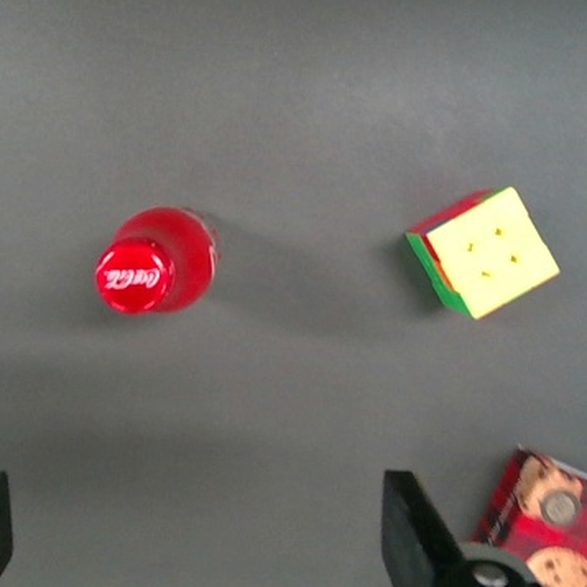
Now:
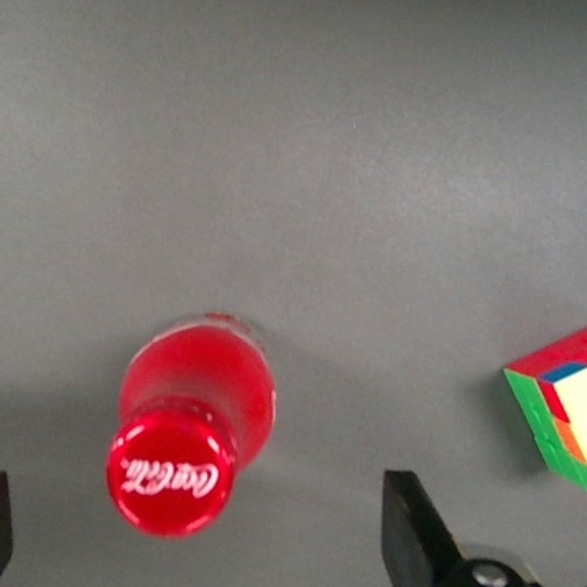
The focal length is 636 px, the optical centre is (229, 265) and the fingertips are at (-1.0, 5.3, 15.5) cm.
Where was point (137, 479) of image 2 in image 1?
[113, 280]
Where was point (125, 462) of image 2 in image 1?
[106, 272]
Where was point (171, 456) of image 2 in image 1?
[132, 266]
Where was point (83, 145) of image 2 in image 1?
[65, 89]
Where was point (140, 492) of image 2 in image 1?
[116, 288]
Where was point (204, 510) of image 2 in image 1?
[153, 297]
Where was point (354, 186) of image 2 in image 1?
[280, 101]
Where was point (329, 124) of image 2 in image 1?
[256, 54]
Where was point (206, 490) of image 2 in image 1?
[153, 283]
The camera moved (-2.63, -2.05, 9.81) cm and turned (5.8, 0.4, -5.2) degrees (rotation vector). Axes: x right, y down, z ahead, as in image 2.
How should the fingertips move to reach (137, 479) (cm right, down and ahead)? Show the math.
Same point in image 1: (113, 280)
Lens distortion: small
With the camera's turn undone = (113, 280) rotated by (-5.8, -0.4, 5.2) degrees = (104, 334)
Shift in y = 334 - 479 = -145 px
Pixels from centre = 334 - 265 = 69 px
Depth = (focal length * move down - pixels from centre * move ahead) / shift = (636 * (-2.05) - 69 * 9.81) / (-145) = (-1303.8 - 676.89) / (-145) = -1980.69 / (-145) = 13.7 cm
Right of the camera = (x - centre x) * depth / focal length = (137 - 229) * 13.7 / 636 = -2.0 cm
Down from the camera = (y - centre y) * depth / focal length = (479 - 265) * 13.7 / 636 = 4.6 cm
Offset = (right, down, depth) - fingertips = (-2.0, 4.6, 13.7) - (-1.0, 5.3, 15.5) = (-1.0, -0.7, -1.8) cm
Between the fingers? yes
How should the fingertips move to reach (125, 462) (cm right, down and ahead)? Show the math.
Same point in image 1: (106, 272)
Lens distortion: small
With the camera's turn undone = (106, 272) rotated by (-5.8, -0.4, 5.2) degrees = (98, 325)
Shift in y = 325 - 462 = -137 px
Pixels from centre = 325 - 265 = 60 px
Depth = (focal length * move down - pixels from centre * move ahead) / shift = (636 * (-2.05) - 60 * 9.81) / (-137) = (-1303.8 - 588.6) / (-137) = -1892.4 / (-137) = 13.8 cm
Right of the camera = (x - centre x) * depth / focal length = (125 - 229) * 13.8 / 636 = -2.3 cm
Down from the camera = (y - centre y) * depth / focal length = (462 - 265) * 13.8 / 636 = 4.3 cm
Offset = (right, down, depth) - fingertips = (-2.3, 4.3, 13.8) - (-1.0, 5.3, 15.5) = (-1.3, -1.0, -1.7) cm
Between the fingers? maybe
